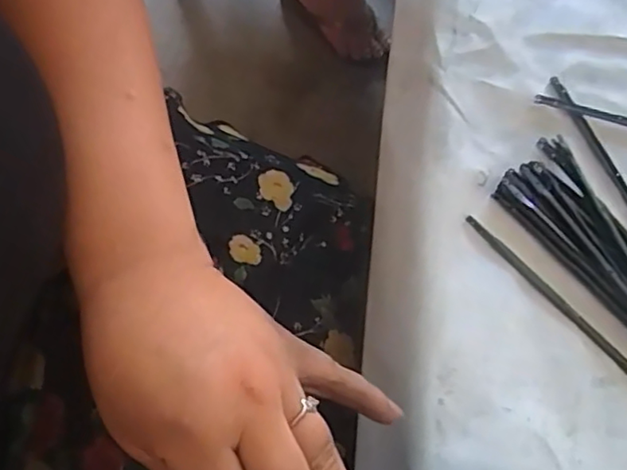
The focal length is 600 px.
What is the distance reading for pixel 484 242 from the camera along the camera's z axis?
1.323ft

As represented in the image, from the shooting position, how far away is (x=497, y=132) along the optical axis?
431 mm

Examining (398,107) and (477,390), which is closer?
(477,390)

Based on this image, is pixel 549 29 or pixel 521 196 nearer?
pixel 521 196

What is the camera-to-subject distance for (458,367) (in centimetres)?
37.1

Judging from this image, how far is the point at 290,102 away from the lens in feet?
3.530

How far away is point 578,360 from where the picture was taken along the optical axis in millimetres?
385

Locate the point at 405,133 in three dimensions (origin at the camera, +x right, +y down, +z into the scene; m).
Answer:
(0.061, -0.072, 0.441)

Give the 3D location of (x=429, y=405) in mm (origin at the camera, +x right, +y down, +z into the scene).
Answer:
(63, 98, 363)

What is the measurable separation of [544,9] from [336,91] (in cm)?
56.4

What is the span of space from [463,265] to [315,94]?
69.9 centimetres

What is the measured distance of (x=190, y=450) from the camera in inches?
8.52

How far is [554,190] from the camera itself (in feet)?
1.338

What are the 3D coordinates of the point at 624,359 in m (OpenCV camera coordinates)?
(0.176, 0.073, 0.388)

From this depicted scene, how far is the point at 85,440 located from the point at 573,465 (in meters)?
0.265

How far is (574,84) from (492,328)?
0.617ft

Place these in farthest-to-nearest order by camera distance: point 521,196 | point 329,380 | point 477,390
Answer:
1. point 521,196
2. point 477,390
3. point 329,380

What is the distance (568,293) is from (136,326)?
0.277 meters

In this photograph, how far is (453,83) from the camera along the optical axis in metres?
0.437

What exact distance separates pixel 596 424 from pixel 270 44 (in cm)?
81.8

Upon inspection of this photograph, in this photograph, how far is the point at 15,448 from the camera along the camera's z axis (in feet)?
0.790

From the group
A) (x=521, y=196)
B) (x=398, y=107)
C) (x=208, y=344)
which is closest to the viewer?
(x=208, y=344)

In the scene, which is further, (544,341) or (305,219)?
(305,219)
